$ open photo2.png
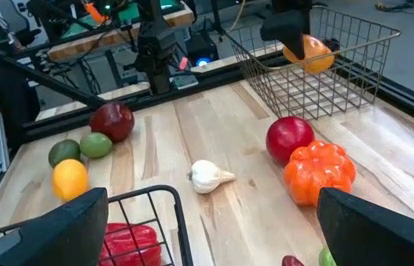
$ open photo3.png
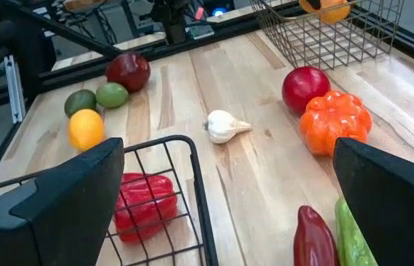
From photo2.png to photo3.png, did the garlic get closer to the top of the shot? yes
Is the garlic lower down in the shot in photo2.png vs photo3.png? yes
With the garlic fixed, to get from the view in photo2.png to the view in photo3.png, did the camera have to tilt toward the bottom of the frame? yes
